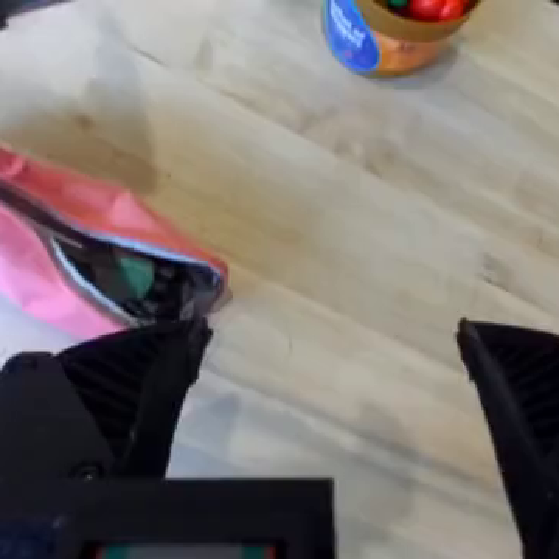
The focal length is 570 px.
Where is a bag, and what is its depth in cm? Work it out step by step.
Pixel: (65, 243)
Edges: (31, 312), (78, 174)
Apparent size = √((78 − 31)² + (312 − 174)²) = 146 px
Physical size ≈ 9.9 cm
Depth = focal length × physical size ÷ apparent size = 570 × 9.9 ÷ 146 = 38.7 cm
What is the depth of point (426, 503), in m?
0.47
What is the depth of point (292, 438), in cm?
45.2
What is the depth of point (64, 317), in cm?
38.5
